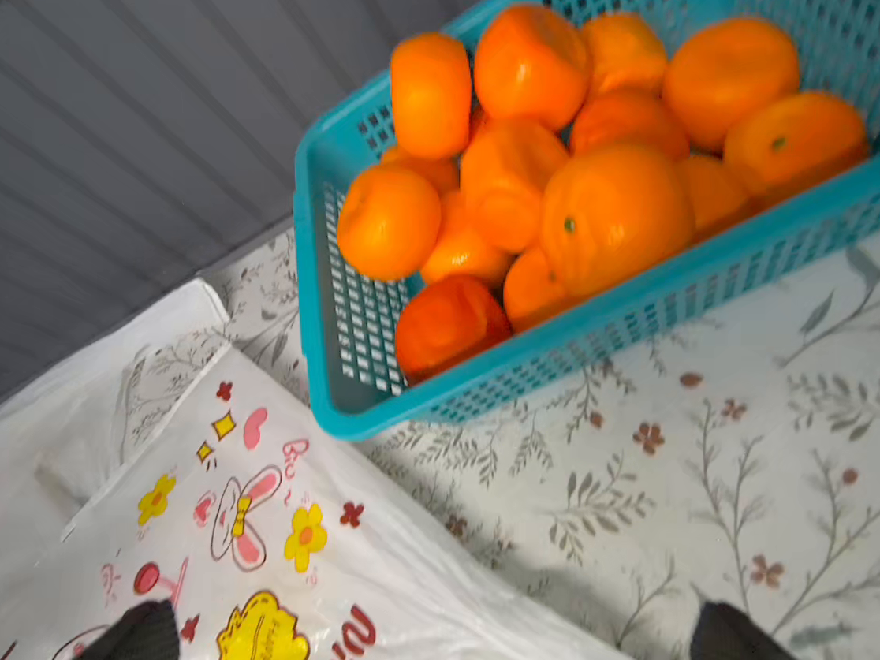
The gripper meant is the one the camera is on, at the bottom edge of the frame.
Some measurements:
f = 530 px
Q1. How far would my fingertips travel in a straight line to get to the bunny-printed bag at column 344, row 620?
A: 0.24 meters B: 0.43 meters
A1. A

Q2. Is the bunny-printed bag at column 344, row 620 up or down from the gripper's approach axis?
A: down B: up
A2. A

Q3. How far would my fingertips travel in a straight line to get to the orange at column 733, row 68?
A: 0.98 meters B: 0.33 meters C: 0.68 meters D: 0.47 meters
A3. B

